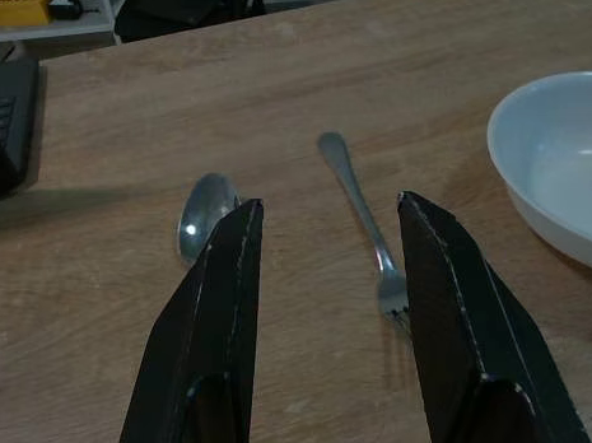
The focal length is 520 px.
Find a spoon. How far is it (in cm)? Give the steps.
Position in the image: (205, 214)
Edge pixels: (178, 243), (228, 179)
Span in pixels = sqrt((228 - 178)^2 + (243 - 179)^2) = 81 px
Physical span ≈ 4.8 cm
Distance = focal length * physical span / span in pixels = 520 * 4.8 / 81 = 30.8 cm
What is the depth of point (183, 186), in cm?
34.9
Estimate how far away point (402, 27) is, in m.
0.489
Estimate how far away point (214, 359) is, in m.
0.067
